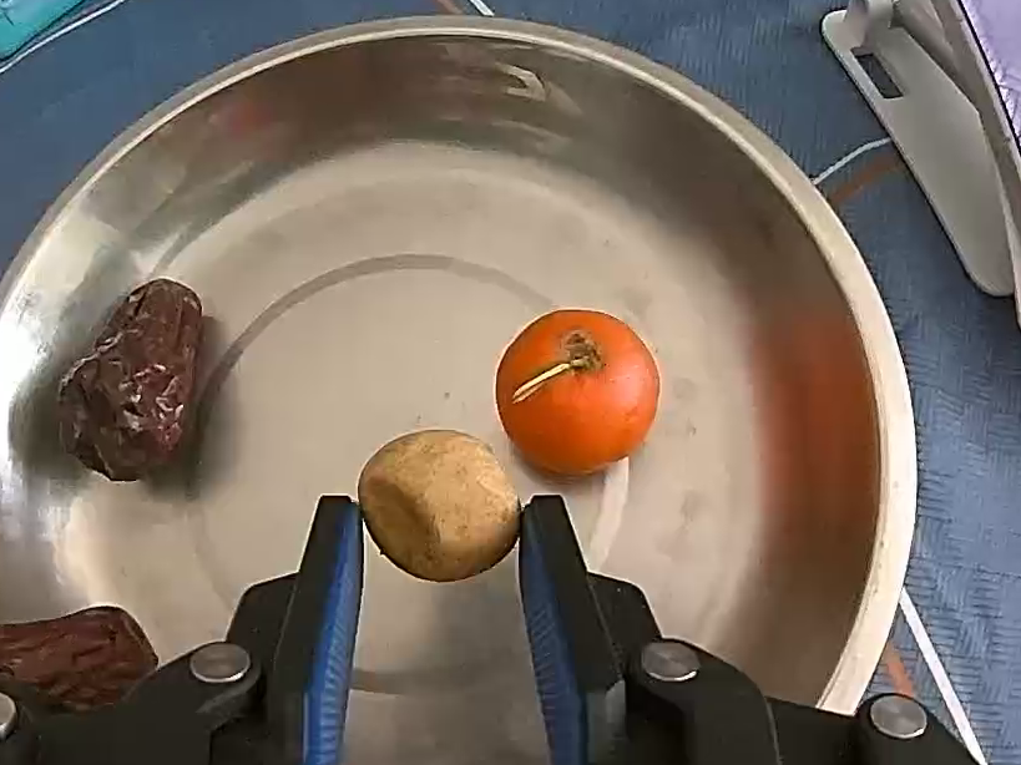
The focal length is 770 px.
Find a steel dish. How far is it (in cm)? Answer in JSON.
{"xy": [848, 266], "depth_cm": 15.0}
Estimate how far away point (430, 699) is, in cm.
16.1
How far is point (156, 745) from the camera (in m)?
0.064
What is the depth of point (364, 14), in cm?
24.8
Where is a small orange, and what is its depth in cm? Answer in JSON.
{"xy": [576, 390], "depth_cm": 15.3}
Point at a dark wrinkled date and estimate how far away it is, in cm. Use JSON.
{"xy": [134, 380], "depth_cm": 17.5}
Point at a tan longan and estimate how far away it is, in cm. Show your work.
Position in the image: (439, 505)
Edge pixels: (411, 432), (468, 579)
Size in pixels = √((468 − 411)² + (579 − 432)²) = 158 px
True size ≈ 2.5 cm
Depth = focal length × true size ÷ size in pixels = 770 × 2.5 ÷ 158 = 12.2 cm
